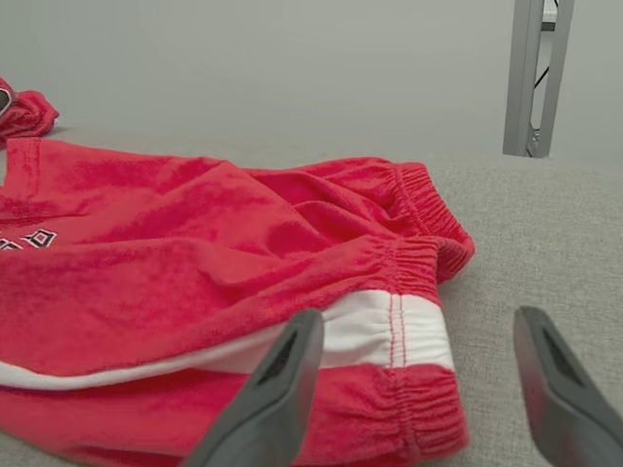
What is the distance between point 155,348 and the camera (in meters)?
0.176

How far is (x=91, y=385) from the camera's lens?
18.0 cm

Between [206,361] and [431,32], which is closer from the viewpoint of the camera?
[206,361]

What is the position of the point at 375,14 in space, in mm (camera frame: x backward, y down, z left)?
(-616, -282, -83)

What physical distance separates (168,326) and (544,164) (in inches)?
11.58

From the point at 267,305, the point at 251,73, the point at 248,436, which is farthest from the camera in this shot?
the point at 251,73

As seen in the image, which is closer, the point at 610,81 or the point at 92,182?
the point at 92,182

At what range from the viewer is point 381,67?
0.650 meters

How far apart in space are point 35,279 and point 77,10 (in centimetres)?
73.6

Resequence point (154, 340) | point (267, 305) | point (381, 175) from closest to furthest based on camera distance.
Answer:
point (267, 305) → point (154, 340) → point (381, 175)

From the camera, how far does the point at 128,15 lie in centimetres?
77.3

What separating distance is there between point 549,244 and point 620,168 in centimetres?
14.9

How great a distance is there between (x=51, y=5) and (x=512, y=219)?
2.712 ft

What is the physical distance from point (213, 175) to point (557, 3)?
0.496 m

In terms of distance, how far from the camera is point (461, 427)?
4.84 inches

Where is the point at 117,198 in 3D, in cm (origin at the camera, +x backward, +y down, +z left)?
(-28.0, -1.9, 10.1)

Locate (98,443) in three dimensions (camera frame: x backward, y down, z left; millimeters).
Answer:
(-171, 69, 69)

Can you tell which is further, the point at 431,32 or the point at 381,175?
the point at 431,32

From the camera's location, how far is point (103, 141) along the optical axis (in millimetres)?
481

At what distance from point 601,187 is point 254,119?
58.3cm

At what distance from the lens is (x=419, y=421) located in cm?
12.3

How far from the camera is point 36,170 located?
313 millimetres

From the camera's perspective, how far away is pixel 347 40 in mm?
651
